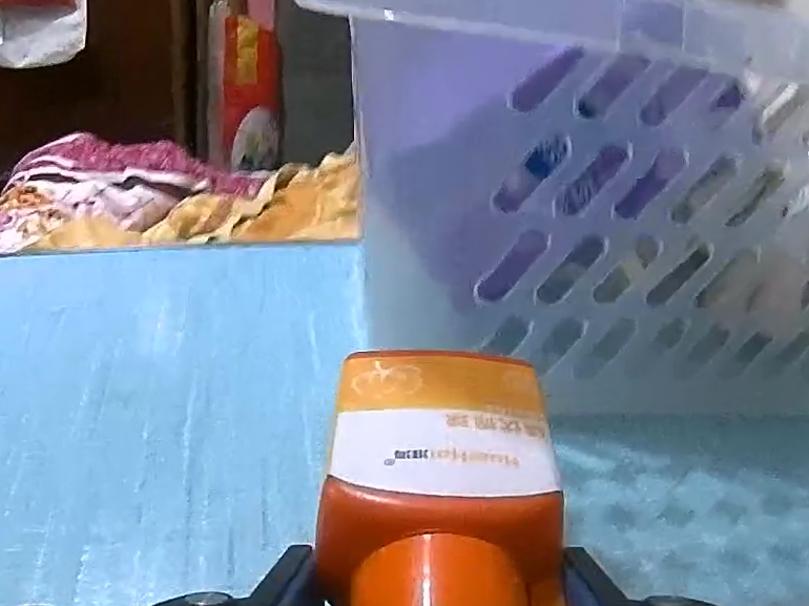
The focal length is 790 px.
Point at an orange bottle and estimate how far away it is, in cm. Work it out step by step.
Location: (443, 496)
Opposite edges: (315, 539), (563, 528)
Apparent size = sqrt((563 - 315)^2 + (539 - 528)^2) = 248 px
Real size ≈ 4.5 cm
Distance = focal length * real size / apparent size = 790 * 4.5 / 248 = 14.3 cm
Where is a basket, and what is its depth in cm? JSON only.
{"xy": [642, 188], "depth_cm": 20.2}
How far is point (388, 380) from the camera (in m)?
0.165
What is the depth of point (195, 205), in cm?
110.2
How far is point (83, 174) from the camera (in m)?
1.078
